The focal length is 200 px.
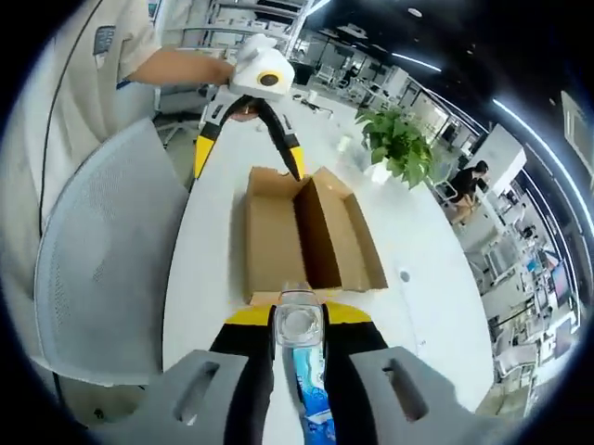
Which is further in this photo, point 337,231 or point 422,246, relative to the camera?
point 422,246

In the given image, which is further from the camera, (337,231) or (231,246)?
(337,231)

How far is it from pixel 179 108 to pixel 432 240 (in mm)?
2160

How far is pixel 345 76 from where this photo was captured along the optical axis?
4928mm

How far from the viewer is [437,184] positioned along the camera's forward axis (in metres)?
2.29

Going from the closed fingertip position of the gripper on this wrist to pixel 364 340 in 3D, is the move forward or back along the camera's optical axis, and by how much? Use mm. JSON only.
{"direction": "back", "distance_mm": 62}

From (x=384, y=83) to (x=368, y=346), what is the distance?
676.7cm

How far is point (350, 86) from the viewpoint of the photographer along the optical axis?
4.97 m

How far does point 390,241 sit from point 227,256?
1.578 ft

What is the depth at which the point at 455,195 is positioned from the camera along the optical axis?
6.625ft

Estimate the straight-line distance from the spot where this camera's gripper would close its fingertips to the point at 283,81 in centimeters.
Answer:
24.1

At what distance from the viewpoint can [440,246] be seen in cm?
67.8

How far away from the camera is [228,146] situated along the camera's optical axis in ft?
1.99

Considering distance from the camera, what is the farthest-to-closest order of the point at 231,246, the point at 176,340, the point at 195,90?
the point at 195,90 > the point at 231,246 > the point at 176,340

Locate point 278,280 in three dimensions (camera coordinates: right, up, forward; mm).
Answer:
(-38, -123, 380)

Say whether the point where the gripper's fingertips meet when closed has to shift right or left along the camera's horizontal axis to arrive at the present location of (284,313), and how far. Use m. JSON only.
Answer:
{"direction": "left", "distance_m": 0.019}

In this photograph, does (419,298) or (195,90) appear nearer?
(419,298)

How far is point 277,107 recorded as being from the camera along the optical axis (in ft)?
0.82

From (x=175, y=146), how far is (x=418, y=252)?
83.39 inches

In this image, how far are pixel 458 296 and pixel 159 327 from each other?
3.060 feet

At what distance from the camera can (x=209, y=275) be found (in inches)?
13.33

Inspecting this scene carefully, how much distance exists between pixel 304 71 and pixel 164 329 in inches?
115.92

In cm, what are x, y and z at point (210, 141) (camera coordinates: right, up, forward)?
(-10.1, 9.0, 19.7)

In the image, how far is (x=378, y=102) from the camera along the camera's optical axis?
492.8cm

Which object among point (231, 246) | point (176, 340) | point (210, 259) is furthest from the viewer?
point (231, 246)

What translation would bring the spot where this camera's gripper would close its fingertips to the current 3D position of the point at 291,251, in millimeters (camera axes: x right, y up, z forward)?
(-24, -17, 306)

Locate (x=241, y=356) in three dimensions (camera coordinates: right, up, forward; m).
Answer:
(-0.020, -0.049, 0.055)
